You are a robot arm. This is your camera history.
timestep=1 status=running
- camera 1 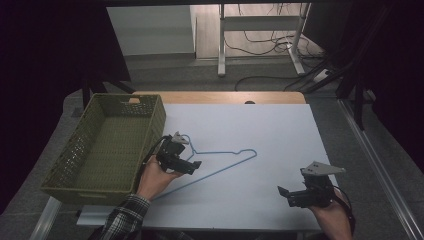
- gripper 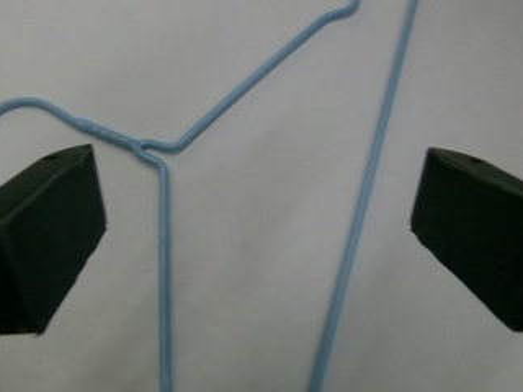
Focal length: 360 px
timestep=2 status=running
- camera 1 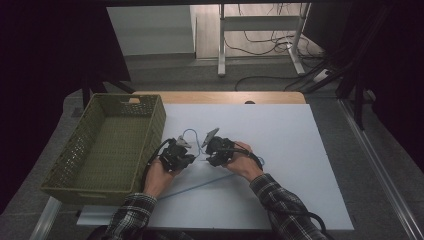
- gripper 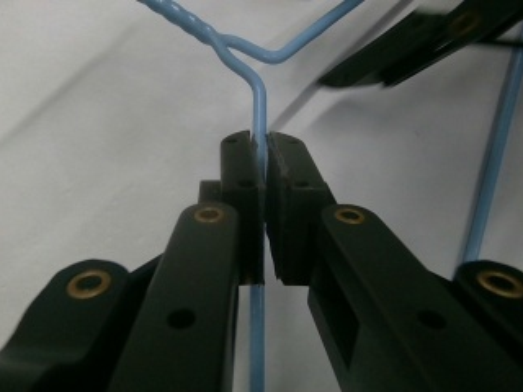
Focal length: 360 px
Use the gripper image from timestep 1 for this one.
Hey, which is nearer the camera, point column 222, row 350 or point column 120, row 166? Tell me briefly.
It looks like point column 222, row 350 is nearer.
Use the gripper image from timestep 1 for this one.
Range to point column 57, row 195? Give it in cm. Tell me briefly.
7.3 cm or so.
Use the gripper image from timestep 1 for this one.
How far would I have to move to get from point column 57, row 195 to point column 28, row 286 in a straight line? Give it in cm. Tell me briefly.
It's about 2.0 cm.
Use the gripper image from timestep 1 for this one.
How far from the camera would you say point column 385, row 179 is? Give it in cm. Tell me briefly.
18.6 cm, roughly.
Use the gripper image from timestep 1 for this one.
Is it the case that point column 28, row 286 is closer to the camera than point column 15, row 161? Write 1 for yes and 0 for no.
1
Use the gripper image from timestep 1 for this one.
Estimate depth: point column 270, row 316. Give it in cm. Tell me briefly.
It's about 15.6 cm away.
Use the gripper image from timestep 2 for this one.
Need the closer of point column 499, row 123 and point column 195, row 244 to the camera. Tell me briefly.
Point column 195, row 244 is nearer the lens.
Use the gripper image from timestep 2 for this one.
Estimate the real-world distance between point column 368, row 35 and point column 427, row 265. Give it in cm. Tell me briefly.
That's roughly 10.2 cm.
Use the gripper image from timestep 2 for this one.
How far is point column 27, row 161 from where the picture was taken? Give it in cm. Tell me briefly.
Maybe 12.9 cm.
